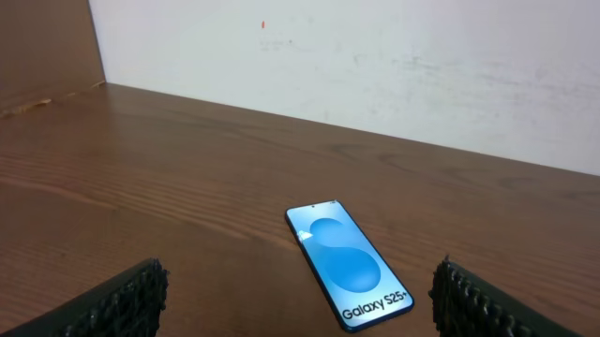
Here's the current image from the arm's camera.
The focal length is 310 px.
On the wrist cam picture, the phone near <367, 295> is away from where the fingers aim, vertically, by 152 millimetres down.
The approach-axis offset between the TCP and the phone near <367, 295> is 126 millimetres.
